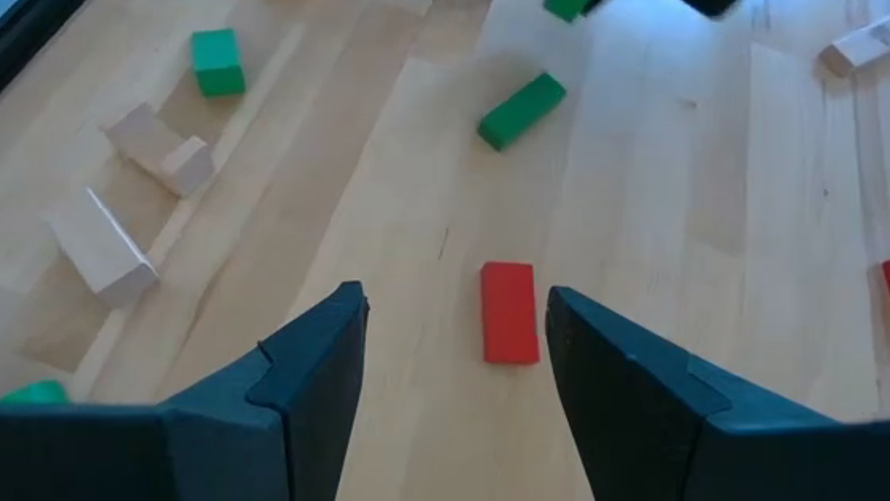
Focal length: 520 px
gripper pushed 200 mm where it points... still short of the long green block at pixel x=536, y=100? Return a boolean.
True
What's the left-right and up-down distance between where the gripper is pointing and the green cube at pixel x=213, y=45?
Left by 155 mm; up by 48 mm.
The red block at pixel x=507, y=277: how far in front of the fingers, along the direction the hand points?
199 mm.
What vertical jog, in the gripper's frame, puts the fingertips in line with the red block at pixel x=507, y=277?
Down by 91 mm.
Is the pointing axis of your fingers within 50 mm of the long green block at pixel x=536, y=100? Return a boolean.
False
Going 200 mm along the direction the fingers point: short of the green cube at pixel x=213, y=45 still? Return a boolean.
True
